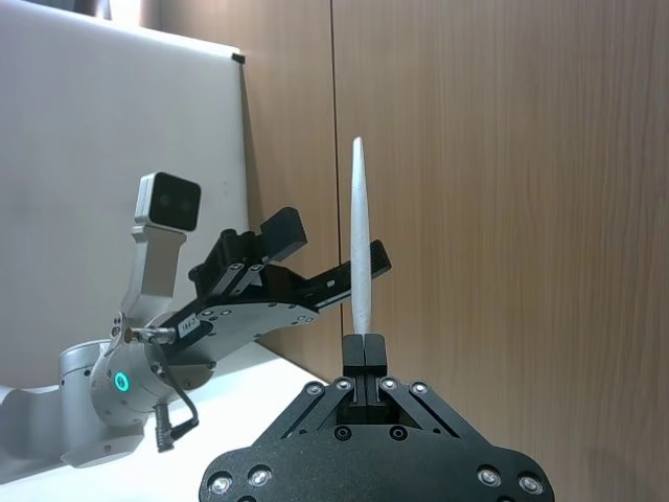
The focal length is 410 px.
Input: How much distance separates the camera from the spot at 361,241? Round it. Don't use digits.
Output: seven inches
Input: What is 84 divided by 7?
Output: 84 divided by 7 is 12.
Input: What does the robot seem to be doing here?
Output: Holding up a thin white object, perhaps to pass it between two grippers.
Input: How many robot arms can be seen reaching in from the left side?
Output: There is one robot arm reaching in from the left.
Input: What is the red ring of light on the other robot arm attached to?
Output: The ring of light is actually teal, and it's on the rounded joint of the arm at the left.
